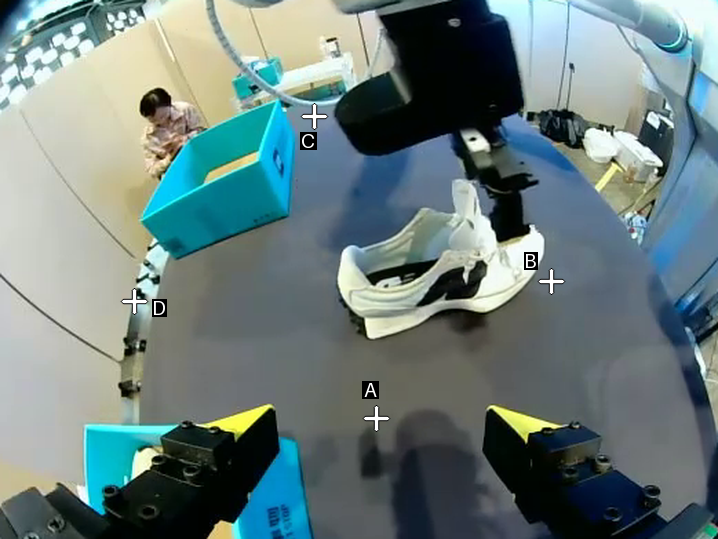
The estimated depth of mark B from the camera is 0.36 metres.
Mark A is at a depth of 0.31 metres.
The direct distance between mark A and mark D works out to 2.35 metres.
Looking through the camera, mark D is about 1.81 metres away.
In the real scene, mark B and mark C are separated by 0.85 metres, point to point.
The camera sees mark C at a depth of 0.87 metres.
